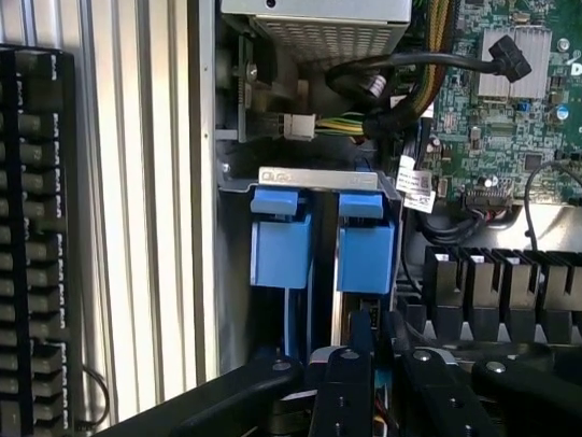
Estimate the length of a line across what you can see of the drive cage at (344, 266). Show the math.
Real size ≈ 5.8 cm
Edges: (250, 262), (397, 269)
Size in pixels = √((397 - 250)² + (269 - 262)²) = 147 px
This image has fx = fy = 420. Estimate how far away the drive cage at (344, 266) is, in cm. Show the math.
Distance from the camera = focal length · real size / size in pixels = 420 · 5.8 / 147 = 16.6 cm
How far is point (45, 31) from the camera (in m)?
0.301
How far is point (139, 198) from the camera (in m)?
0.329
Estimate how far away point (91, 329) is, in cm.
35.0
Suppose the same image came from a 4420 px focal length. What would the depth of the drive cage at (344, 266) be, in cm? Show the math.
Distance from the camera = focal length · real size / size in pixels = 4420 · 5.8 / 147 = 174.4 cm
